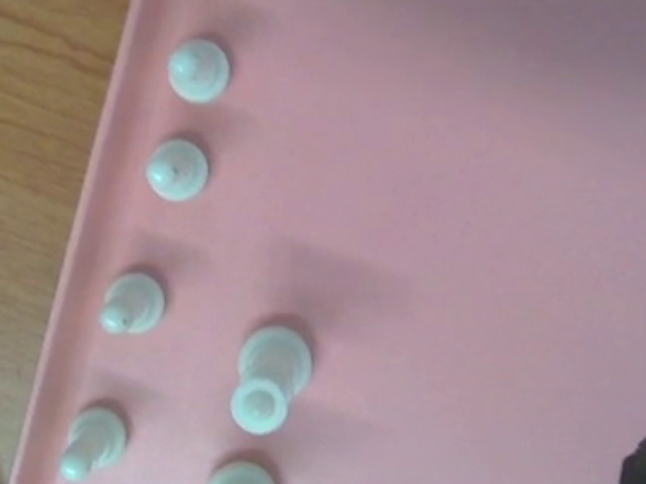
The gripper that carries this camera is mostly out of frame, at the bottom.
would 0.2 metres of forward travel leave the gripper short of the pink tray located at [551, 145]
No
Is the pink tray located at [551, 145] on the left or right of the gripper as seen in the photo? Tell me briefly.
Right, that's it.
